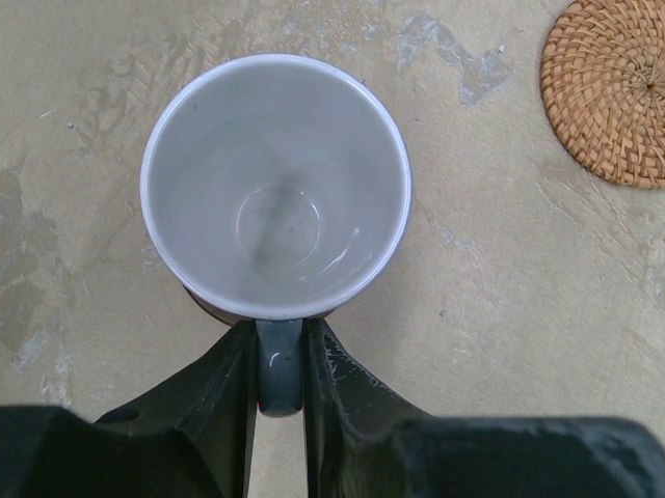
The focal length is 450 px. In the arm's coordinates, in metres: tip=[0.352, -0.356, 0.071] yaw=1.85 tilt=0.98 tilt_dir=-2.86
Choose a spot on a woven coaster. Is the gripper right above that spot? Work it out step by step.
Woven coaster: at (640, 59)
Where the gripper would land: (282, 328)
Error right in the picture: about 0.173 m
Error up in the picture: about 0.130 m
Picture right, in the arm's axes = (cos(yaw), sin(yaw)) = (cos(1.85), sin(1.85)) = (-0.276, 0.961)
Picture up, in the arm's axes = (-sin(yaw), cos(yaw)) = (-0.961, -0.276)
Move = error right * picture right + error up * picture up = 0.173 * (-0.276, 0.961) + 0.130 * (-0.961, -0.276) = (-0.173, 0.130) m
Goal = tip + move = (0.352, -0.356) + (-0.173, 0.130) = (0.179, -0.226) m
Distance to move = sqrt((-0.173)^2 + 0.130^2) = 0.216 m
Lined up (within 0.02 m)? 0.216 >= 0.02, so no
